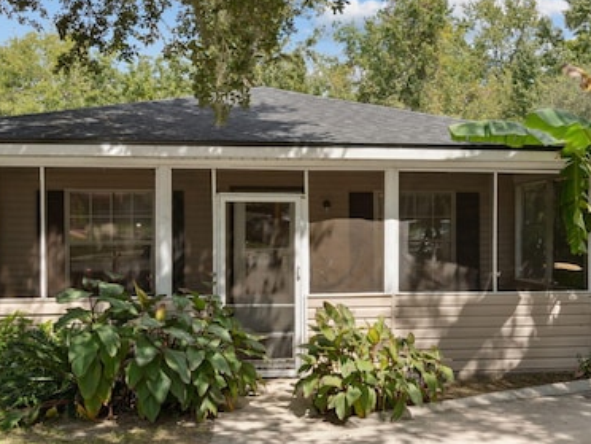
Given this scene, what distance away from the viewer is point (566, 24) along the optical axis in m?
41.0

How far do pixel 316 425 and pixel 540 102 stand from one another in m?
32.4

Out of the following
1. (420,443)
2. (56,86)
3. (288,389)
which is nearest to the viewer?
(420,443)

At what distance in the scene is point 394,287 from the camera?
8.21 meters

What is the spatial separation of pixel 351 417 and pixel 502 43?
1599 inches

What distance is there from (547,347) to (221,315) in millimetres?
4094

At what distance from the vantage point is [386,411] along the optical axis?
21.3 feet

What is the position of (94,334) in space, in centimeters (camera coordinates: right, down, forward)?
(-181, 102, 625)

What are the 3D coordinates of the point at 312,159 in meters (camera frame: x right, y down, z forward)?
(0.20, -0.72, 7.93)

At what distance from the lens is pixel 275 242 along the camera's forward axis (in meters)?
8.29

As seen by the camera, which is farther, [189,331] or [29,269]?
[29,269]

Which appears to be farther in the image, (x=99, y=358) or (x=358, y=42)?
(x=358, y=42)

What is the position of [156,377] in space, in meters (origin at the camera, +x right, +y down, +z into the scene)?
(-1.23, 1.38, 6.11)

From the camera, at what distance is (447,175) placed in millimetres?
8384

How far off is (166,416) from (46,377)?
1.21 meters

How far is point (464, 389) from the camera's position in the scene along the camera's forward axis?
25.2ft

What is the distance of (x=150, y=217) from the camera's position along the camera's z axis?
8253mm

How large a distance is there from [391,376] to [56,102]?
109ft

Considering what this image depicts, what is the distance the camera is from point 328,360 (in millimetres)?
6581

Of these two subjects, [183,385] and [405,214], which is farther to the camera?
[405,214]

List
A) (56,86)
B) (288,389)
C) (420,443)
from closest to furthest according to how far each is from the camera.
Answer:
(420,443)
(288,389)
(56,86)

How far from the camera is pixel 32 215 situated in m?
8.28

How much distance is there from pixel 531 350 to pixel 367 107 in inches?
199
